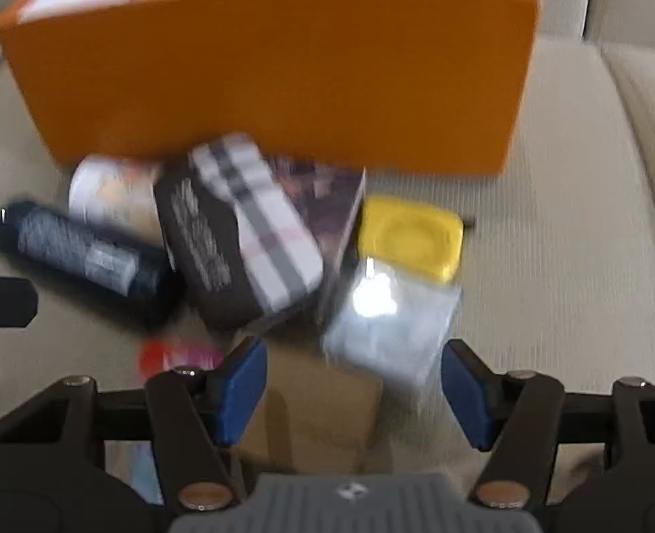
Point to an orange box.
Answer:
[282,77]

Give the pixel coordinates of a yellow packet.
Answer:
(414, 236)

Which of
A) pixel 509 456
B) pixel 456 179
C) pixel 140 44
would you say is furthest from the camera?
pixel 456 179

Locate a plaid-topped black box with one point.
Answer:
[245, 240]

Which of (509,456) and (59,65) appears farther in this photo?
(59,65)

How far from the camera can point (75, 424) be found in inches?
2.90

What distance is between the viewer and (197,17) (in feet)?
0.68

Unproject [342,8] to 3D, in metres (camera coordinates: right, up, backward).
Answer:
(0.005, 0.113, -0.201)

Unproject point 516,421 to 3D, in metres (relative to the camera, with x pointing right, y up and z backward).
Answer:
(0.031, -0.026, -0.076)

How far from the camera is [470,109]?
245mm

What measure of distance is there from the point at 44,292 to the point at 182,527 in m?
0.26

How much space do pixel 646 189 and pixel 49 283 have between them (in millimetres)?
381

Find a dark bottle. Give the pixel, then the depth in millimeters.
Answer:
(83, 257), 246 millimeters

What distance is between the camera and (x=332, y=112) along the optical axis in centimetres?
24.6

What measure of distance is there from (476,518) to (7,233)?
0.977 ft

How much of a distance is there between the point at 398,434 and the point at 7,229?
246mm

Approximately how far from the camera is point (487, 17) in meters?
0.20

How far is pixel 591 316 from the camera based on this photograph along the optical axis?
0.24 metres

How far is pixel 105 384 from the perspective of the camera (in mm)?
232

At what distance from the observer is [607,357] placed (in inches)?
9.02

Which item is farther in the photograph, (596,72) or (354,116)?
(596,72)

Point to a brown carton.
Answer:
(317,416)

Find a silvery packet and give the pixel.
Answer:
(388,320)
